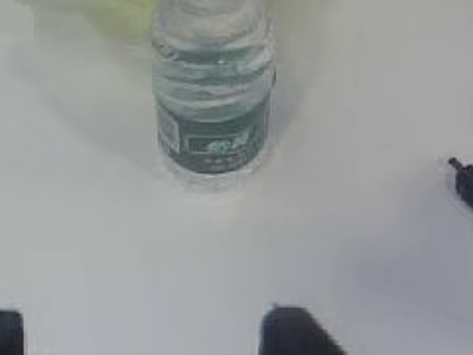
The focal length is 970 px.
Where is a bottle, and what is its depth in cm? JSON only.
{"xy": [209, 26], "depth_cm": 40.9}
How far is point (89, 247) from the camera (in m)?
0.516
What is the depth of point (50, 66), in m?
0.580
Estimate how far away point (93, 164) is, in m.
0.542
